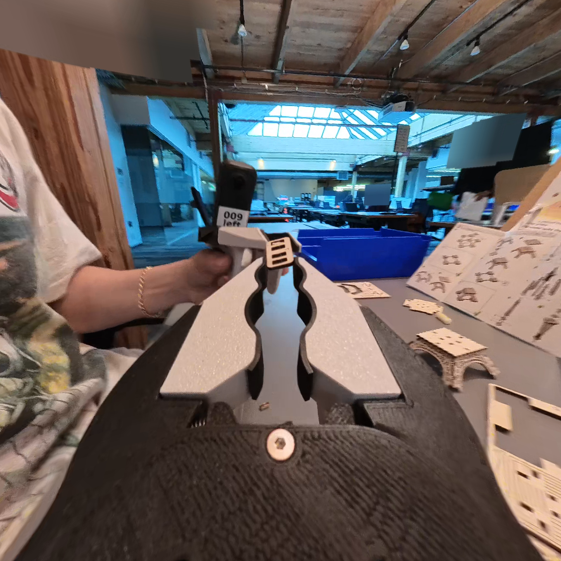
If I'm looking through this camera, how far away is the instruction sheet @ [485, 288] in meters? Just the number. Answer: 0.38
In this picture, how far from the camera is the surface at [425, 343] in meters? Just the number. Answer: 0.27
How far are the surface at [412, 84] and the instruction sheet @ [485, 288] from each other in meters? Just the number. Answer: 6.20
